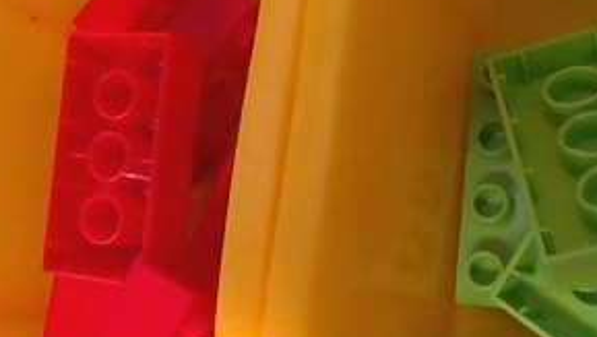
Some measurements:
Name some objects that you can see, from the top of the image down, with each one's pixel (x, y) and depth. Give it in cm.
- red toy brick: [131, 102]; 20.6 cm
- green toy brick: [494, 226]; 19.1 cm

